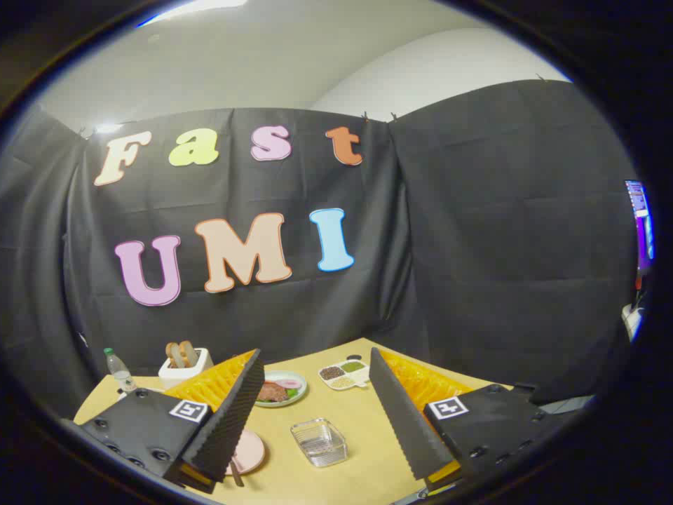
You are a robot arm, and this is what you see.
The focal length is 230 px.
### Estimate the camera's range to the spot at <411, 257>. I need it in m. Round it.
Roughly 1.10 m from the viewpoint.

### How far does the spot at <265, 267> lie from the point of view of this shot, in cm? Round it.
Approximately 88 cm.

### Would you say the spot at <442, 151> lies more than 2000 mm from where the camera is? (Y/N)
N

